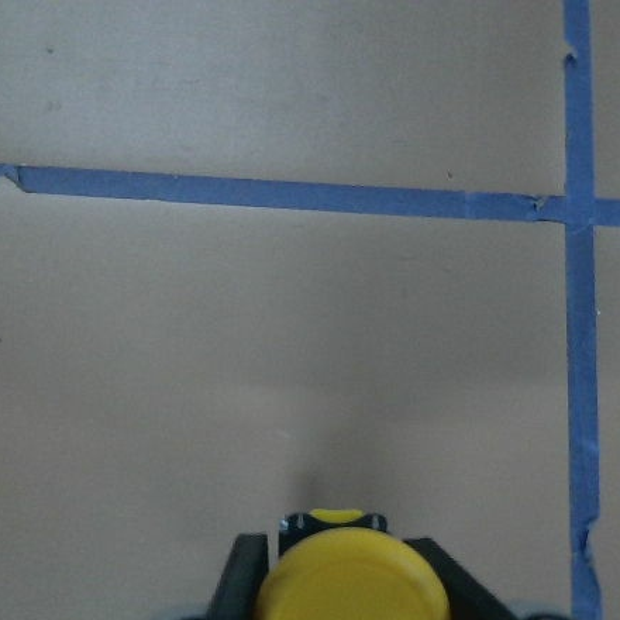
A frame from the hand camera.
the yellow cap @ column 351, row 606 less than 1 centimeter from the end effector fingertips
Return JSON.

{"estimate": false}

